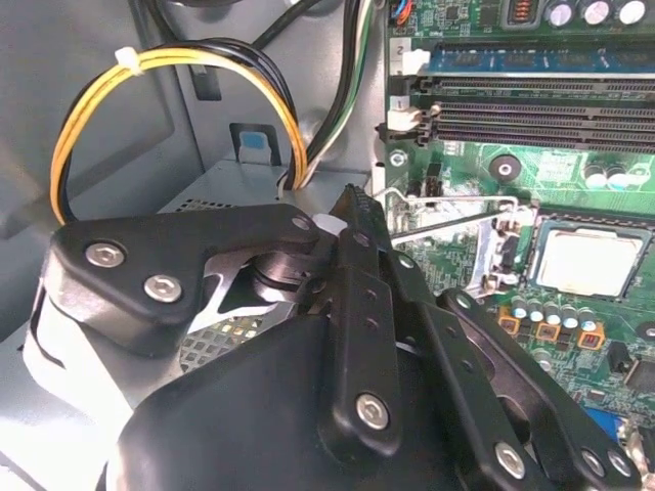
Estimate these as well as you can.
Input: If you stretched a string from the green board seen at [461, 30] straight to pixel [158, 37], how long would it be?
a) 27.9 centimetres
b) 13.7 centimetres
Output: b)
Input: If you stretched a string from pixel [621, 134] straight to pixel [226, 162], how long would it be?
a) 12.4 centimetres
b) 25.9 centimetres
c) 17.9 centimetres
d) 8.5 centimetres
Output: c)
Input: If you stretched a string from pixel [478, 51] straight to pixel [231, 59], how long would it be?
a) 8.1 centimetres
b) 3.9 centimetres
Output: a)
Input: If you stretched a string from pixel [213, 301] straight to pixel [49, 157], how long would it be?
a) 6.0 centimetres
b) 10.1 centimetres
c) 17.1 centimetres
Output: b)
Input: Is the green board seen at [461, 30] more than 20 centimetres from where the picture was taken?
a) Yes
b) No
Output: b)
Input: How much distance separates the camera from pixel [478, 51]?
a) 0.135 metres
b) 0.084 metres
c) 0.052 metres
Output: a)
